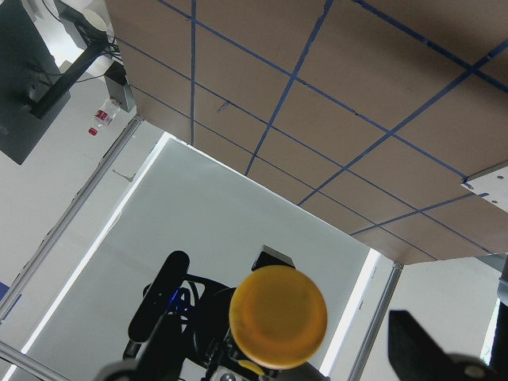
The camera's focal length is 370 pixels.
In the direction the gripper is pointing, how far off is the yellow button seen at [278, 309]?

Approx. 2.4 centimetres.

